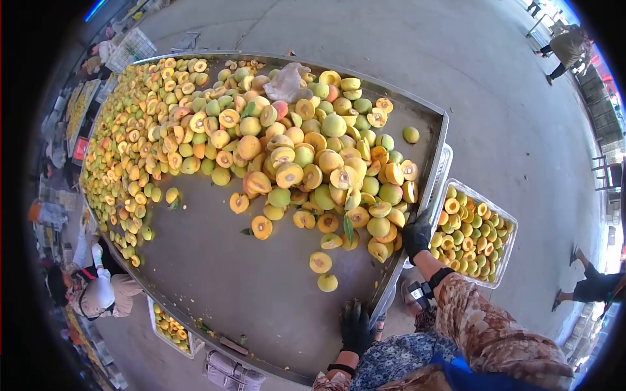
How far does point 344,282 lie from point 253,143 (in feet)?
1.521

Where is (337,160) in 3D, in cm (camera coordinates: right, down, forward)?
(1.3, -9.7, 45.9)

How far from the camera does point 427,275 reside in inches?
15.44

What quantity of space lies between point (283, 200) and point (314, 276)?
243 mm

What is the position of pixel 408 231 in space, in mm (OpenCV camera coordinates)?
(203, 78, 498)

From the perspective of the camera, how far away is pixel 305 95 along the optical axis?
1.632 feet

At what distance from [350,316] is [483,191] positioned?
1121 mm

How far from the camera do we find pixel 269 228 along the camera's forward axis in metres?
0.542

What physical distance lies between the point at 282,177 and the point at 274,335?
52.5 centimetres

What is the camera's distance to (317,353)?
554mm

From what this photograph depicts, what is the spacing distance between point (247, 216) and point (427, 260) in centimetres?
50.9

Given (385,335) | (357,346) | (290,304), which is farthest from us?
(385,335)

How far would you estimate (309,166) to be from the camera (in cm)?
47.3

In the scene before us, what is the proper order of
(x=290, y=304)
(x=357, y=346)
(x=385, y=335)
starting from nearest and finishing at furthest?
(x=357, y=346) → (x=290, y=304) → (x=385, y=335)

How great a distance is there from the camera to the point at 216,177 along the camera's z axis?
1.795ft

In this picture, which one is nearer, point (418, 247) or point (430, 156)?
point (418, 247)

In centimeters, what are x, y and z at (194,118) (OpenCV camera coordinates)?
(-40.7, -24.7, 45.3)

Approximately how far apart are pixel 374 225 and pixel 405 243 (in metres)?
0.107

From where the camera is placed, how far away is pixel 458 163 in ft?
3.284

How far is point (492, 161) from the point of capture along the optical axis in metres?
1.060

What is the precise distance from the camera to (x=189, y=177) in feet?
1.933

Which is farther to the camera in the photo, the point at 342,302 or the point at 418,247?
the point at 342,302

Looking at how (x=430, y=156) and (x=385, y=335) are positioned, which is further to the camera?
(x=385, y=335)
